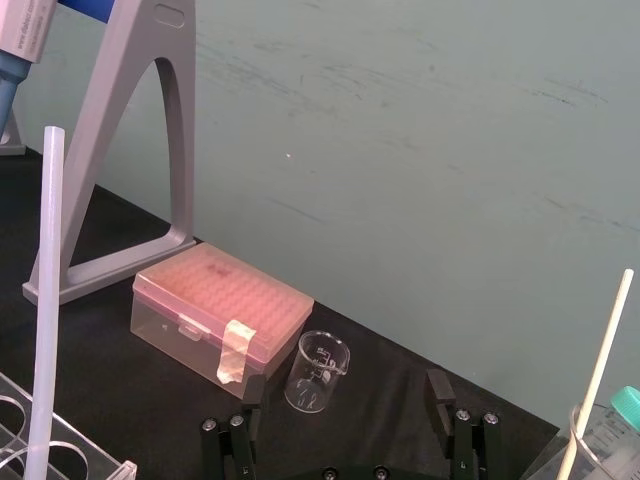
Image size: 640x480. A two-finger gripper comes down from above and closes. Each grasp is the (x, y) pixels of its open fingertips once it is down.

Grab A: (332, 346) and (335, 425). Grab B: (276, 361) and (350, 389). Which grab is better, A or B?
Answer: A

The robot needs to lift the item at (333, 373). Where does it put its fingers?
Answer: [[281, 388], [351, 381]]

